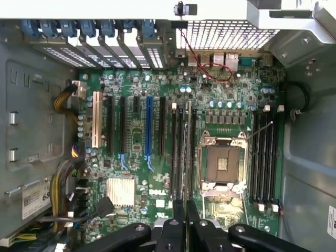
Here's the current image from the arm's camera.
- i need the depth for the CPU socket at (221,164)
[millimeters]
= 323
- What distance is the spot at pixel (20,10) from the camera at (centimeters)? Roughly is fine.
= 18
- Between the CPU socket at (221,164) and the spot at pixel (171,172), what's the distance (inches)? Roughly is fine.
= 3
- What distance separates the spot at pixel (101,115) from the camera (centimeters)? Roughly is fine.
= 33
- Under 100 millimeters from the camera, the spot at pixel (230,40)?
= No.
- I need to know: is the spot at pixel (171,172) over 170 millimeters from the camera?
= Yes.
